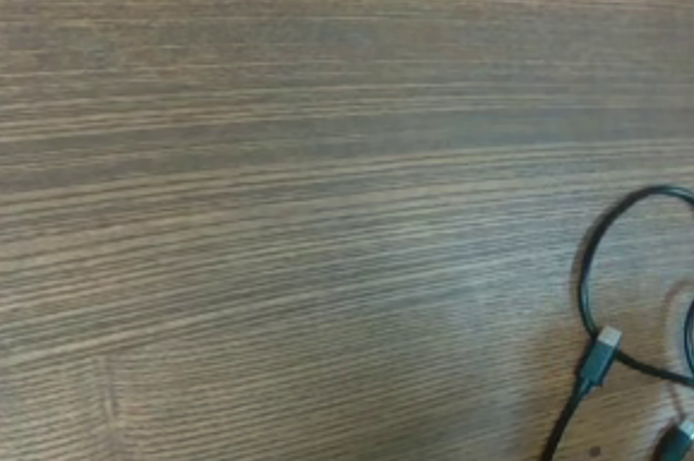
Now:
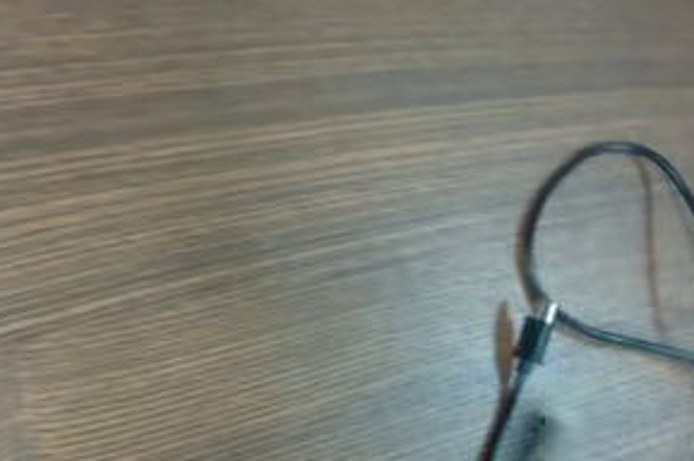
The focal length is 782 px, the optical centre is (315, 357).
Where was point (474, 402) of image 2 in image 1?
[530, 430]
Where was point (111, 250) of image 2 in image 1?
[206, 269]
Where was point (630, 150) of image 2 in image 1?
[683, 194]
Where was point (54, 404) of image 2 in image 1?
[147, 412]
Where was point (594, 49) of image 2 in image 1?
[653, 97]
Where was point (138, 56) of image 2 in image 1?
[238, 87]
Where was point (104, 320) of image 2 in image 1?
[196, 335]
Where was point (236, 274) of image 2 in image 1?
[318, 297]
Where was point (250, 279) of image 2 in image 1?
[331, 302]
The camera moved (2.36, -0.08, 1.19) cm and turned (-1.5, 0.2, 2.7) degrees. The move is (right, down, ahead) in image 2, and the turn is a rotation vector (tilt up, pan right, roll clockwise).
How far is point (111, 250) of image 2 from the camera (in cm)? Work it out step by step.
Same point in image 1: (206, 269)
Lens distortion: small
With the camera's turn undone = (206, 269) rotated by (1.5, -0.2, -2.7) degrees = (198, 253)
Parallax in x = 198 - 111 = 87 px
Pixels from centre = 198 - 315 = -117 px
Depth = (focal length * move right - pixels from centre * move ahead) / parallax = (782 * 2.36 - (-117) * 1.19) / 87 = (1845.52 - (-139.23)) / 87 = 1984.75 / 87 = 22.8 cm
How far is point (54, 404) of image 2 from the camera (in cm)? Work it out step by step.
Same point in image 1: (147, 412)
Lens distortion: small
With the camera's turn undone = (147, 412) rotated by (1.5, -0.2, -2.7) degrees = (147, 399)
Parallax in x = 147 - 54 = 93 px
Pixels from centre = 147 - 315 = -168 px
Depth = (focal length * move right - pixels from centre * move ahead) / parallax = (782 * 2.36 - (-168) * 1.19) / 93 = (1845.52 - (-199.92)) / 93 = 2045.44 / 93 = 22.0 cm
